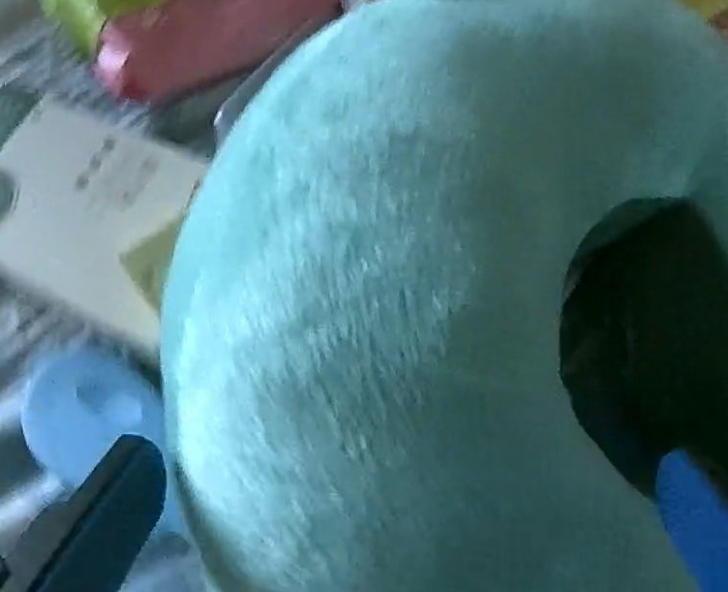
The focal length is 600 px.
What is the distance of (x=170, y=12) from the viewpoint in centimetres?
25.2

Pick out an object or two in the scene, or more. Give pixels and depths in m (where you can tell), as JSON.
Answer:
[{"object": "white box", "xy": [79, 208], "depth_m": 0.203}, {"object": "teal U-shaped neck pillow", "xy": [409, 354]}]

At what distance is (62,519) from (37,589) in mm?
15

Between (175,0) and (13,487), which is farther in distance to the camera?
(175,0)

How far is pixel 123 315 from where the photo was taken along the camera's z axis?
0.19 m

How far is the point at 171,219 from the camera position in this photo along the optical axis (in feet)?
0.67

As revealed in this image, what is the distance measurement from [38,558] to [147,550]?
0.14 m

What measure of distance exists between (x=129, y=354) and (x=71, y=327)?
0.101ft

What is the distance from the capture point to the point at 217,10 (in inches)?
10.14

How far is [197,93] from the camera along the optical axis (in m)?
0.27

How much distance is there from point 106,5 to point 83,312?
157mm

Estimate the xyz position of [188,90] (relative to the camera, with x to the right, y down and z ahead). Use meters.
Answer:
(-0.085, -0.097, 0.263)

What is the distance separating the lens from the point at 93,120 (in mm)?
217

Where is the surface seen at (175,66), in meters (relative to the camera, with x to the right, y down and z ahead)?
(-0.088, -0.105, 0.251)

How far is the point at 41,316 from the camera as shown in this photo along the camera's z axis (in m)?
0.22

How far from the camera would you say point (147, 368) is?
0.689ft
